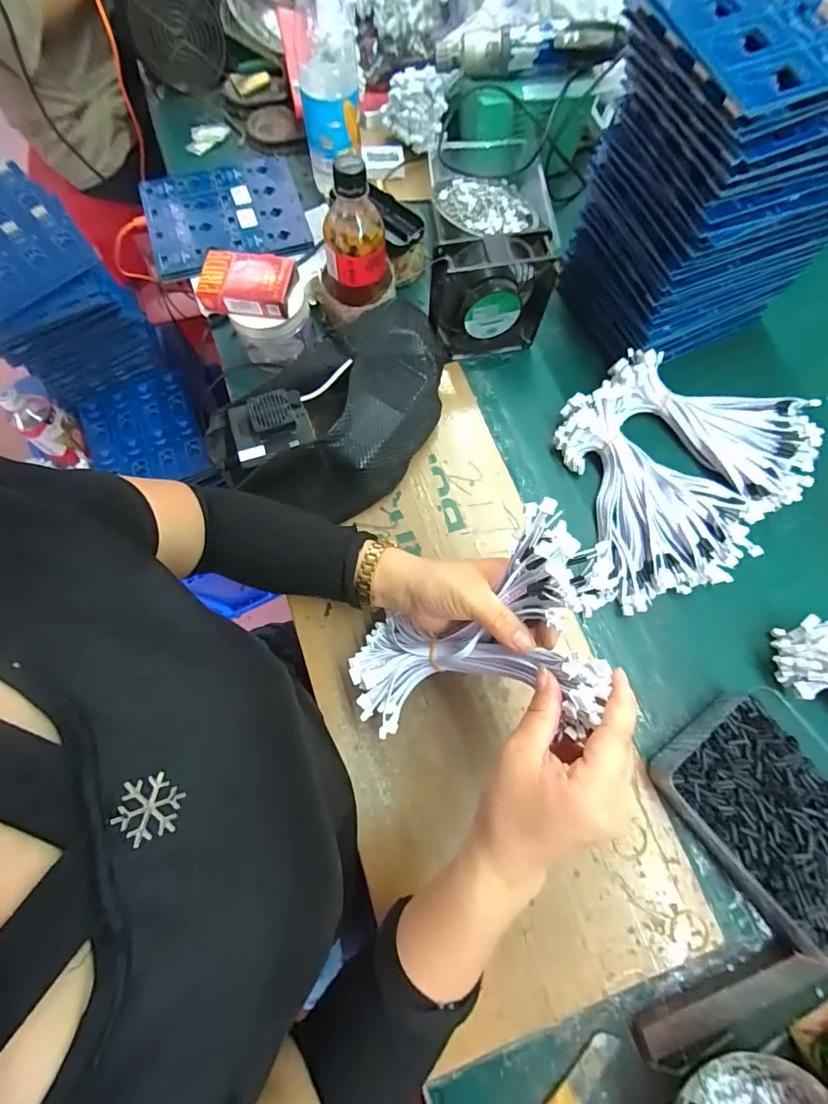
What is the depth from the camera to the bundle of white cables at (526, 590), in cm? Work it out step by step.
Opposite edges: (347, 670), (610, 670)
True size parallel to the image plane ≈ 19.3 cm
Size in pixels = 610 - 347 = 263 px
Focal length ≈ 450 px
Depth = focal length × true size / size in pixels = 450 × 19.3 / 263 = 33.0 cm
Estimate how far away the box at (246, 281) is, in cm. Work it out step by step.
Opposite edges: (196, 280), (293, 288)
True size parallel to the image plane ≈ 9.7 cm
Size in pixels = √((293 - 196)² + (288 - 280)²) = 97 px
Depth = focal length × true size / size in pixels = 450 × 9.7 / 97 = 45.0 cm
